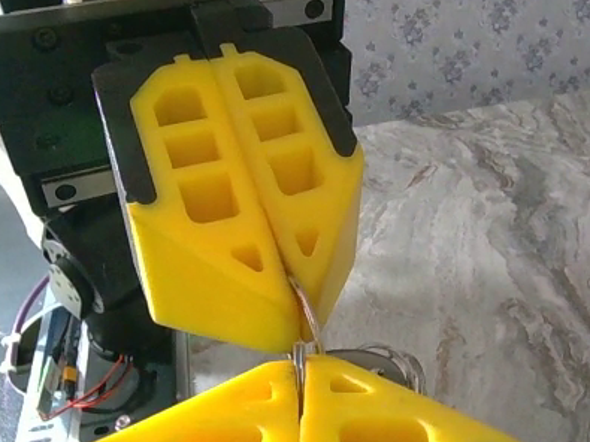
Question: The point at (327, 63) — depth? Give it in cm. Digits only.
Answer: 17.7

Question: Compare the point at (390, 256) with the point at (424, 384): which one is closer to the camera?
Answer: point at (424, 384)

Question: What's the z-distance of the point at (59, 244) from the camera? Give it in cm. Digits only.
Answer: 38.9

Question: How far into the scene is the point at (209, 244), counting from the camera? Give it in cm. Digits only.
Answer: 10.9

